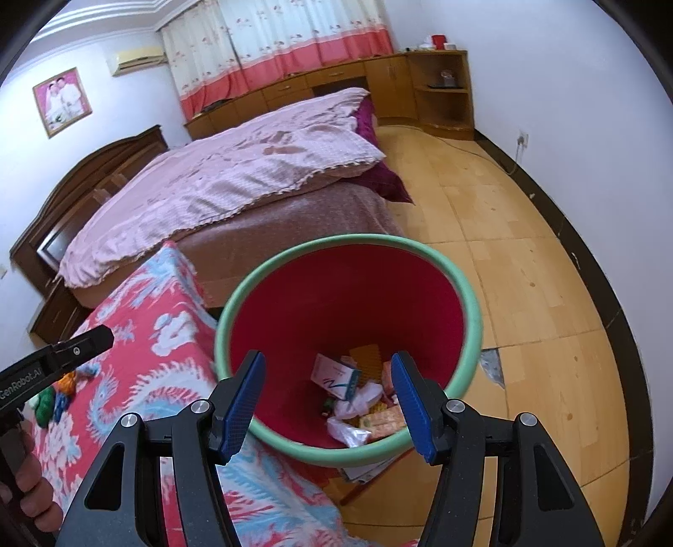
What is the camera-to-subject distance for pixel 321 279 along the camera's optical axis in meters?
0.328

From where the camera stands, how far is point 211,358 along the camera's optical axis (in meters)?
0.236

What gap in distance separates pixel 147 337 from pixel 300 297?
0.205m

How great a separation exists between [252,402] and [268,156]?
69.1cm

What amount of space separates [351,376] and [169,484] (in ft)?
0.905

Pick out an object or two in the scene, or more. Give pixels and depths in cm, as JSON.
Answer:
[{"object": "wooden floor", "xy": [526, 253], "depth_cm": 84.1}, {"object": "plastic bag", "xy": [358, 404], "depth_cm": 36.0}]

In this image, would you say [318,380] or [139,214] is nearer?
[318,380]

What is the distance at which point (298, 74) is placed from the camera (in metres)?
2.043

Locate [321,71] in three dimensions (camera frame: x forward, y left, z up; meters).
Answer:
(2.002, 0.097, 2.241)

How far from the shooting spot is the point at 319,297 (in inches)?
13.52

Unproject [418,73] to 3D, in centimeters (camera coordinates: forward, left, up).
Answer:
(159.6, -76.9, 188.4)

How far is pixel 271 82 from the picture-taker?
7.441 feet

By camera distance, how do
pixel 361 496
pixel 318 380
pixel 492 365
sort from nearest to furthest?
pixel 318 380
pixel 361 496
pixel 492 365

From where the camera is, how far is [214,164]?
3.293 feet

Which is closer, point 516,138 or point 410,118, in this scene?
point 516,138

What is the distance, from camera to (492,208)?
1074 mm

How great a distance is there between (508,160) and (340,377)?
1643mm

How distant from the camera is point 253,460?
14.9 centimetres
